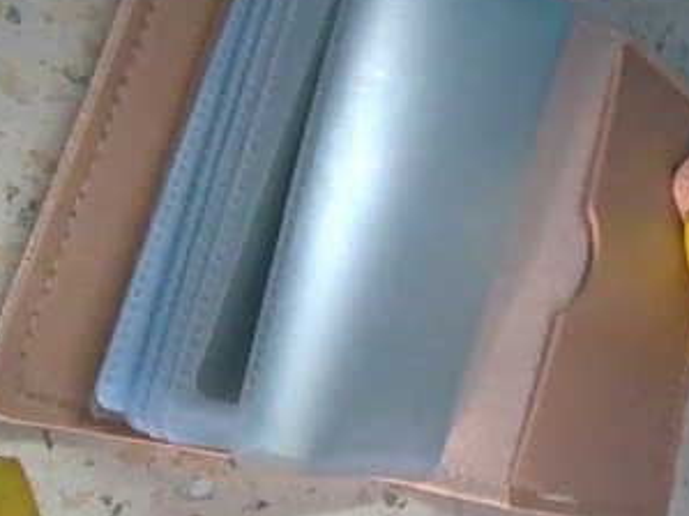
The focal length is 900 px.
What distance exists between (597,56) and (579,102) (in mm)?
13

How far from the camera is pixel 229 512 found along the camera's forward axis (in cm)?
15.9

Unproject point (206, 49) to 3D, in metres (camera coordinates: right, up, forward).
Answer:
(-0.022, 0.034, 0.146)

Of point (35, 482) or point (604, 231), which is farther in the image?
point (604, 231)

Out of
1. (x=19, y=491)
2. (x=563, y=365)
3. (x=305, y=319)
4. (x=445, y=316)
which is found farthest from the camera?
(x=563, y=365)

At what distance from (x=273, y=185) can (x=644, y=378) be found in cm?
11.3

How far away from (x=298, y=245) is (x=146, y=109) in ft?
0.105

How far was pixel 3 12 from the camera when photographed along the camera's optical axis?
0.131 meters

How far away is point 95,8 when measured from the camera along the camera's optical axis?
13.8 centimetres

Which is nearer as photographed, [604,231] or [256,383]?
[256,383]

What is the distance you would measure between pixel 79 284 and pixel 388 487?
0.236ft

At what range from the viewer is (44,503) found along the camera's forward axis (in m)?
0.142

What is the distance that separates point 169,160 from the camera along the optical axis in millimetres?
145

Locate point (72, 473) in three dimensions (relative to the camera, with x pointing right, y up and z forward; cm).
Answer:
(-4.0, -3.2, 14.4)

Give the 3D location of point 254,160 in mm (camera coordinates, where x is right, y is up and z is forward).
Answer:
(-13, 15, 140)

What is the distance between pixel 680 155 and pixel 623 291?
0.038 meters

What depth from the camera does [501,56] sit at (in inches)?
6.12

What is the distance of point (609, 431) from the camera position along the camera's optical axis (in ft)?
0.664

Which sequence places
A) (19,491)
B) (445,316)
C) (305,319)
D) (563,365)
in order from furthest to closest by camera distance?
1. (563,365)
2. (445,316)
3. (305,319)
4. (19,491)

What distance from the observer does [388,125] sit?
0.140m

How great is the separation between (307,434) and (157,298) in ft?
0.100

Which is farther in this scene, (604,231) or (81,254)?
(604,231)

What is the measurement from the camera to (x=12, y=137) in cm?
13.4
